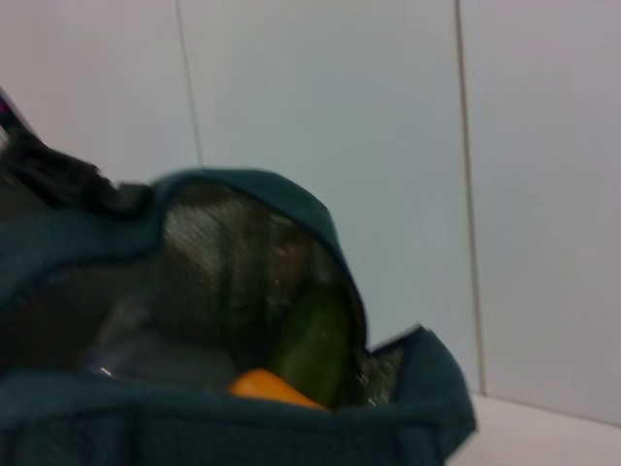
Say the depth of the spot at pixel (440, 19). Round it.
Approx. 45 centimeters
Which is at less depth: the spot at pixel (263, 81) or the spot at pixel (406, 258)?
The spot at pixel (406, 258)
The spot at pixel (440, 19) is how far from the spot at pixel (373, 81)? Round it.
Approx. 8 centimeters
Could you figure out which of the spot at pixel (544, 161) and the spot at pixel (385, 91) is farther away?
The spot at pixel (385, 91)
